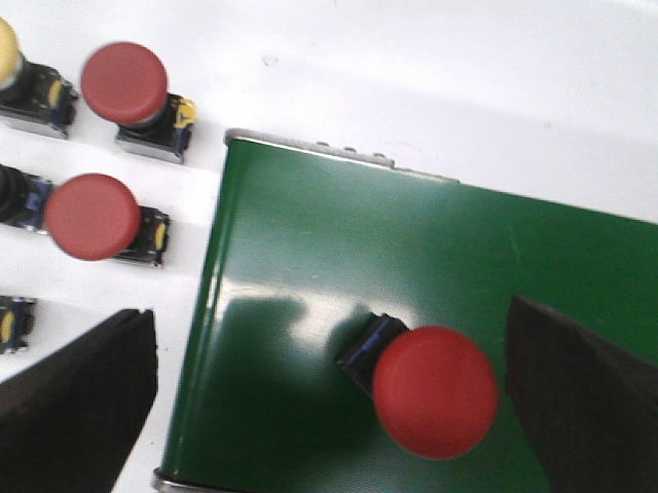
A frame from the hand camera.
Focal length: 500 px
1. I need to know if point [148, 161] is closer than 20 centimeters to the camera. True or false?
false
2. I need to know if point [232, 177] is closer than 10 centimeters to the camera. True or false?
false
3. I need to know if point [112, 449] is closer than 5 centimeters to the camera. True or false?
false
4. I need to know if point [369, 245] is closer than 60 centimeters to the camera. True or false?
true
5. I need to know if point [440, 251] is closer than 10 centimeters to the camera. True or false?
false
